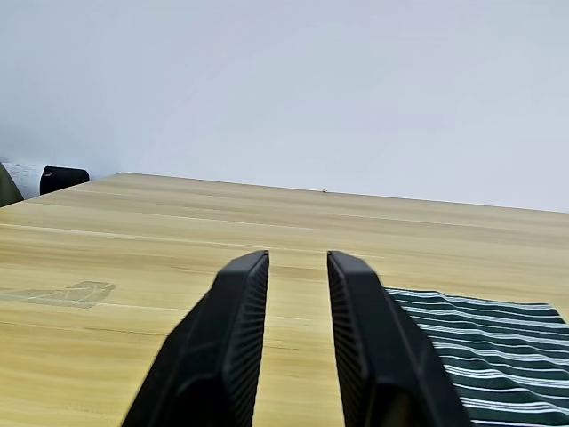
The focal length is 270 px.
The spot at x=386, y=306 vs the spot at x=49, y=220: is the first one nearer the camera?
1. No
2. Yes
2
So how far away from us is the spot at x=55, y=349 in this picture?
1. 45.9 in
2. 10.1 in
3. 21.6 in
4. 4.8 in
2
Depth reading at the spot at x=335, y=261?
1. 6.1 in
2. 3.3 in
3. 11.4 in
2
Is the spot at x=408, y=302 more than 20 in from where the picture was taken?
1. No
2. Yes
1
